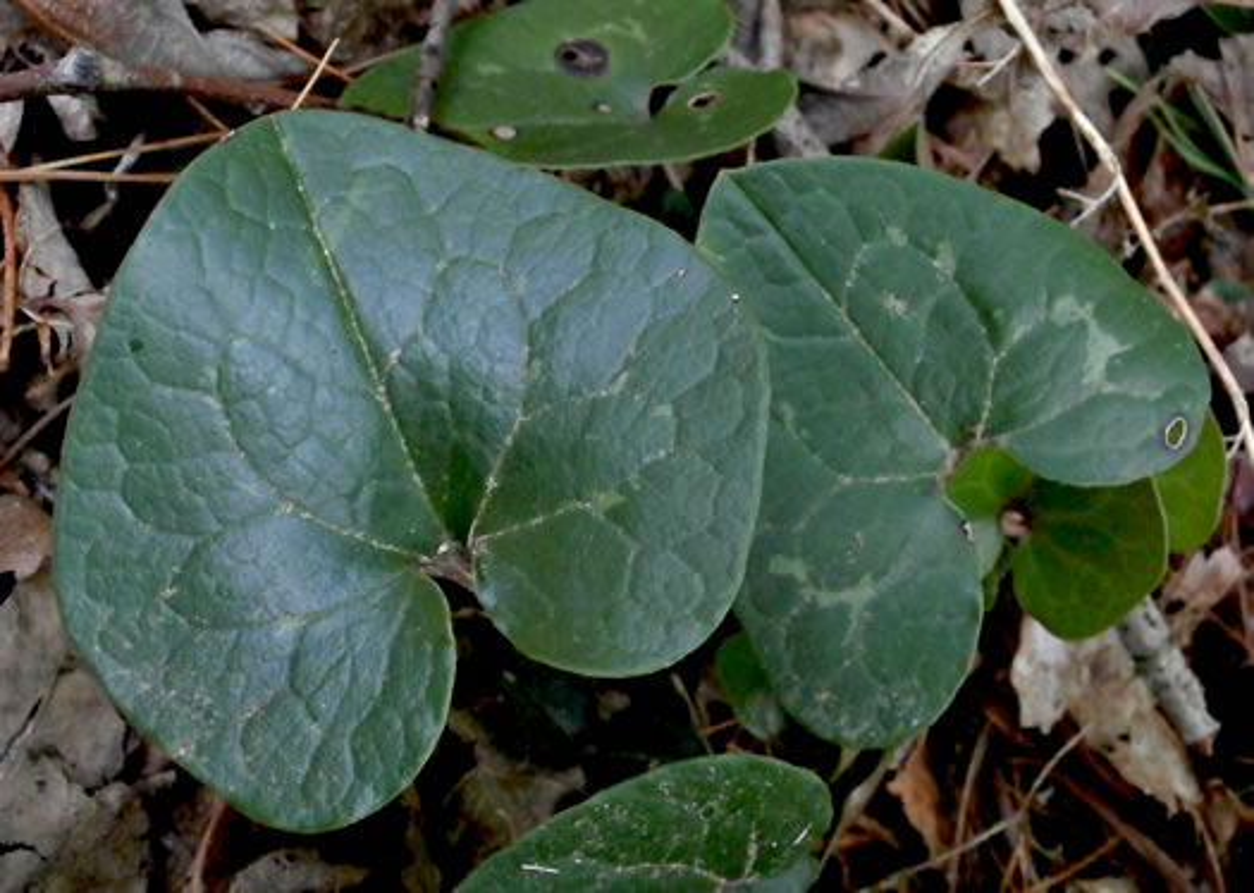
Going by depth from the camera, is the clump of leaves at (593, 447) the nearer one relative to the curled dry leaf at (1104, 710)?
Yes.
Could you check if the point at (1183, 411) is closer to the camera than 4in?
No.
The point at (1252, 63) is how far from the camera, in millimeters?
287
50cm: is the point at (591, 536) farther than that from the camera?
No.
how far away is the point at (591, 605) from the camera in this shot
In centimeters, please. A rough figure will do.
20
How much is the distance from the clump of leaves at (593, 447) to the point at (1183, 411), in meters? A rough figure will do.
0.07
